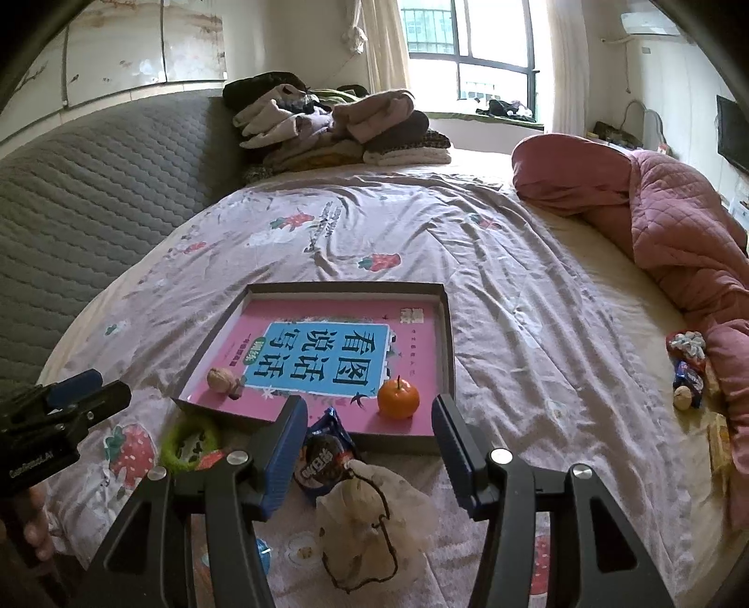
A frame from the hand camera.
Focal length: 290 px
A mislabeled point sits on the walnut although it was supposed to mark the orange at (398, 398). Is the mistake an offset to the right or left?
left

In photo terms, if a rope tied to the walnut is pulled rightwards, does the walnut move toward the centre or away from the centre?
toward the centre

Looking from the bottom of the picture upward, is the walnut seen later than the cream pouch?
yes

Scrolling through this picture from its upper end, which of the orange at (398, 398) or the cream pouch do you come across first?
the orange

